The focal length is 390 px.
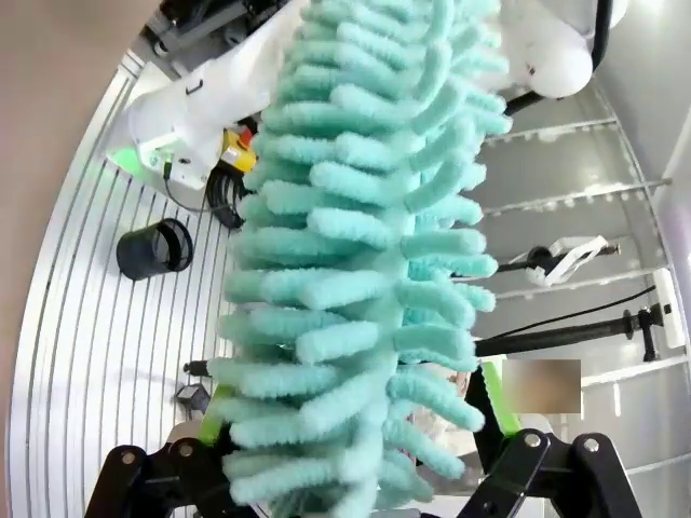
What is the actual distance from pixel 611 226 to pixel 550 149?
58.9 centimetres

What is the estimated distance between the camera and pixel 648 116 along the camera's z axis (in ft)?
5.25

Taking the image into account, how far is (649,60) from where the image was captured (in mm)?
1393

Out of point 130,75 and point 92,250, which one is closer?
point 92,250

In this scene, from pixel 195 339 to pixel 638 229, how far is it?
87.78 inches

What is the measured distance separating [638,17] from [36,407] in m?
2.62

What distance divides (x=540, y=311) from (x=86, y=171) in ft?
6.73

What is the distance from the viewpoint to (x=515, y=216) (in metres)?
2.09

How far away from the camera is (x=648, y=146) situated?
1693 mm

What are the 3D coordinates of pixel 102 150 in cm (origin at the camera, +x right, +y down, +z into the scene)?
(-40.5, -20.6, 51.5)

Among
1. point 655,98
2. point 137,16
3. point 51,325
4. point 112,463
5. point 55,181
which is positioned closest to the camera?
point 112,463

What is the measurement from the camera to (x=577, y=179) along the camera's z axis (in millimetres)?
1962

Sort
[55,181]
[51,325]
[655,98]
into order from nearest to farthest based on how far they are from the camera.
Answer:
[55,181]
[51,325]
[655,98]

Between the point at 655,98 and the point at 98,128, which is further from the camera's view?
the point at 655,98

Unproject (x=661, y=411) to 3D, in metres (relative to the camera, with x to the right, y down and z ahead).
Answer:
(1.652, 0.715, 1.539)

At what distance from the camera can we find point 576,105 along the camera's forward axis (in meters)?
2.02

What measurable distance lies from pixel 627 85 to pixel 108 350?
263.3 cm

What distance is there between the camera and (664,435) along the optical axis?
4.902ft

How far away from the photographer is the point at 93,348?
46.0 centimetres

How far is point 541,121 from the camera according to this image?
2.10 m

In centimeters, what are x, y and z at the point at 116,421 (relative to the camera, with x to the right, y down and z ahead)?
(-34.3, 20.6, 46.5)

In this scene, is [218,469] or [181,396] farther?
[181,396]

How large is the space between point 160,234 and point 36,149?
0.23 meters
